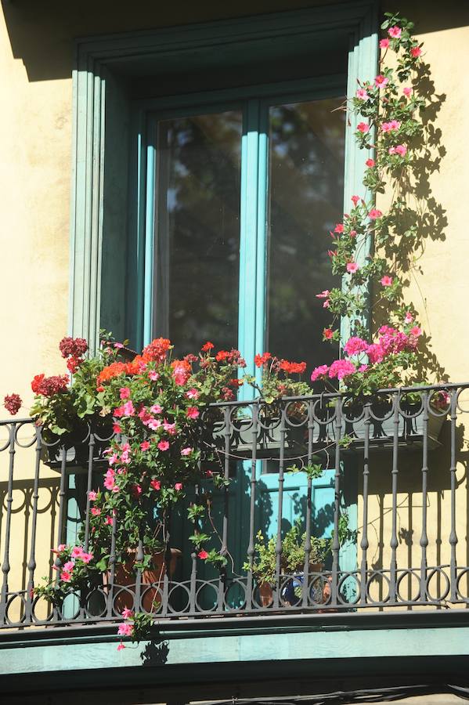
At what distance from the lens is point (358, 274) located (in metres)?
18.5

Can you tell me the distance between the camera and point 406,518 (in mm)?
17766

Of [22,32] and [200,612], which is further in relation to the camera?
[22,32]

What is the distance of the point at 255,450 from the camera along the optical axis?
57.1 ft

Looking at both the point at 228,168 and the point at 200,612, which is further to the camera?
the point at 228,168

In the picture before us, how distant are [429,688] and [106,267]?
431cm

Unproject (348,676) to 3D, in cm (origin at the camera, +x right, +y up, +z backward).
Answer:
(60, -170, -1700)

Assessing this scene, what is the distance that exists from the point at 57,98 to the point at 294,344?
2394 mm

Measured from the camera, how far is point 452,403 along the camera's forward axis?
1698 cm

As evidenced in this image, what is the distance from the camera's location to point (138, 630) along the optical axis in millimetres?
16875

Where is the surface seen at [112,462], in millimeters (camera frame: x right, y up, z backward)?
(-661, -595, -17469)

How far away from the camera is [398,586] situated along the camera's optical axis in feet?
57.4

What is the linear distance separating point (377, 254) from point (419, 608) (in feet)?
7.40

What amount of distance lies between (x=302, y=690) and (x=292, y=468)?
1194 millimetres

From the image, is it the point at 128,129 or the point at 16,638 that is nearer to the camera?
the point at 16,638

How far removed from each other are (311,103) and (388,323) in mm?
2180

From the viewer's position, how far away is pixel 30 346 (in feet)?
65.1

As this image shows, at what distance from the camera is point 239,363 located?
726 inches

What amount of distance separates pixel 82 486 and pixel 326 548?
1.64m

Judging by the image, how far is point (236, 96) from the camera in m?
20.4

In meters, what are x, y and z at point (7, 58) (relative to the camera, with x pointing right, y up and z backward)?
(-1.46, 1.89, -20.77)
